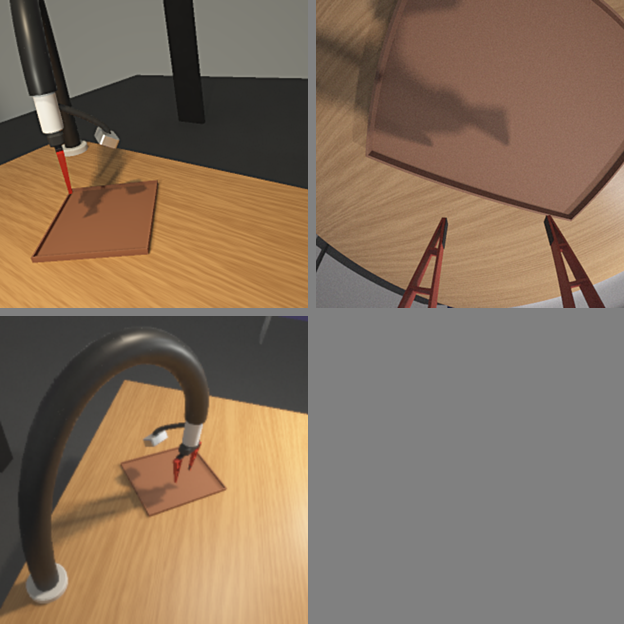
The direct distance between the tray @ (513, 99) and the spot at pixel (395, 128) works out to 11.1 cm.
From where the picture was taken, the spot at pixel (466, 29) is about 11.5 cm away.
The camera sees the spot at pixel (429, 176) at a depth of 18.5 cm.
